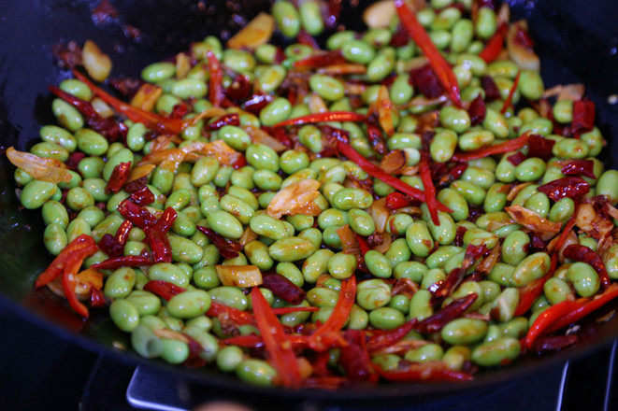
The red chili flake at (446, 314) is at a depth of 9.8 inches.
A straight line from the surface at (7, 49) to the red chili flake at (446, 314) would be 6.6 inches long.
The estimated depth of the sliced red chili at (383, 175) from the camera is 11.4 inches.
